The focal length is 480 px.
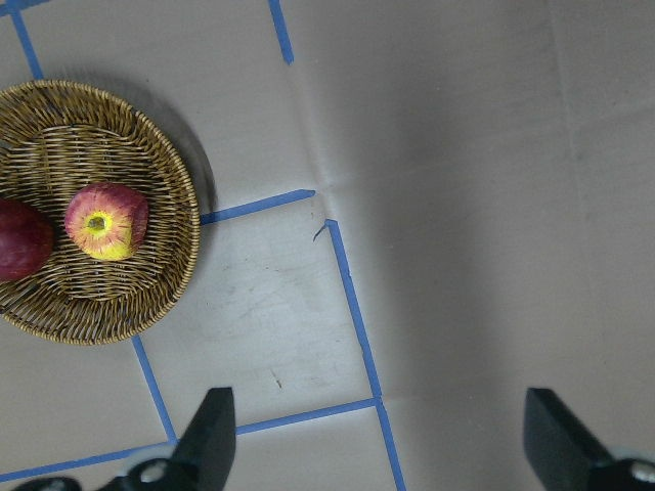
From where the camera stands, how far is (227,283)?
0.49m

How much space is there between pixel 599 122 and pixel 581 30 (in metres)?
0.08

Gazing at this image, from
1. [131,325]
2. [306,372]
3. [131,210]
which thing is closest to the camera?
[131,210]

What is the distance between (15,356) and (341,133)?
1.394 feet

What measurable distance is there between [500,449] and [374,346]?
0.629 feet

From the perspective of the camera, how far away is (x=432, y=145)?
45.3 cm

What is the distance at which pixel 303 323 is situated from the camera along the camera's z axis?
0.50 m

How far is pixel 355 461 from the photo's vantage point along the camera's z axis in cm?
54.4

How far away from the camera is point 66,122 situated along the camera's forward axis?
443mm

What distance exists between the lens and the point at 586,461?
10.4 centimetres

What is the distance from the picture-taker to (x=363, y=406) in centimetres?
52.5

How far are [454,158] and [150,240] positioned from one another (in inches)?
12.13

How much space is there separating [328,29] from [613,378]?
0.46m

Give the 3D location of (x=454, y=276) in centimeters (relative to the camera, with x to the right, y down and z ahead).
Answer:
(12.0, 3.2, 48.5)

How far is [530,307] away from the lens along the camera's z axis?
1.617 ft

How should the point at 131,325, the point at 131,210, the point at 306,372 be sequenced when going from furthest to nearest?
1. the point at 306,372
2. the point at 131,325
3. the point at 131,210

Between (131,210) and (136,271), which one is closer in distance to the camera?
(131,210)

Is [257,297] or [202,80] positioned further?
[257,297]

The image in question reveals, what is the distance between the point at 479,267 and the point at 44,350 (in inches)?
18.53

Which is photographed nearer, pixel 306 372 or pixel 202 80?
pixel 202 80

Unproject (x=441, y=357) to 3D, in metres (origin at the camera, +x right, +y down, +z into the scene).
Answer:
(0.112, 0.119, 0.508)

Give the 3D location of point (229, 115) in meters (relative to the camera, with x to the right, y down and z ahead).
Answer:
(-0.100, -0.123, 0.449)

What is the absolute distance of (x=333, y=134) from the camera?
1.483ft
